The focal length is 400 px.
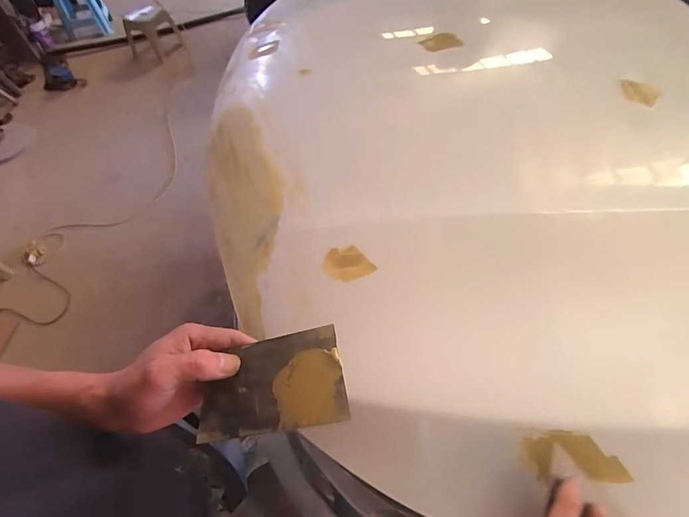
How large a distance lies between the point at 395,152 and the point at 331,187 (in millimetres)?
167

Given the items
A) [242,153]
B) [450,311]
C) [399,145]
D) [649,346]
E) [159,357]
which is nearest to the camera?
[159,357]

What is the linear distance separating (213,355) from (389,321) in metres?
0.279

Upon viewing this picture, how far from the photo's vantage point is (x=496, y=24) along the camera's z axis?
1.016 metres

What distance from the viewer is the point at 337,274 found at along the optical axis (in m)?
0.533

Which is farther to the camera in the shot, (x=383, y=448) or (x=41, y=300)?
(x=41, y=300)

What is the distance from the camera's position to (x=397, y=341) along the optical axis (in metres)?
0.555

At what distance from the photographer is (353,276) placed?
1.735 feet

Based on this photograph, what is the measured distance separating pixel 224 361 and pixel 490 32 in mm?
1057

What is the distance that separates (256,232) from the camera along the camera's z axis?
0.607 meters

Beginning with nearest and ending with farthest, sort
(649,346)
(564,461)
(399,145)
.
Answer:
1. (564,461)
2. (649,346)
3. (399,145)

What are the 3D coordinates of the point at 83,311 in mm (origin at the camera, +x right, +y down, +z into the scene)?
(-1389, 285, 2117)

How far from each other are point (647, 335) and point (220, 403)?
0.460 metres

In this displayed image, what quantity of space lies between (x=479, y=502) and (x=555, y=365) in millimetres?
191

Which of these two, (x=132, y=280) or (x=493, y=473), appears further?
(x=132, y=280)

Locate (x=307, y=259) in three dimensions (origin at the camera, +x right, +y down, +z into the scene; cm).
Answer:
(-5.1, 0.1, 54.9)

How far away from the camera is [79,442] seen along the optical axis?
1.071ft

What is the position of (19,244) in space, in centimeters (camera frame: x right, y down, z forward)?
(-179.9, -7.5, 220.5)

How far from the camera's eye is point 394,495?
0.425m

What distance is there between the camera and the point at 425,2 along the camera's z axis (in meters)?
0.995

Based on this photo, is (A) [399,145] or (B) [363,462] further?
(A) [399,145]

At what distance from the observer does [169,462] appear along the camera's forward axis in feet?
1.360

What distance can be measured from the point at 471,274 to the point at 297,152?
20.20 inches
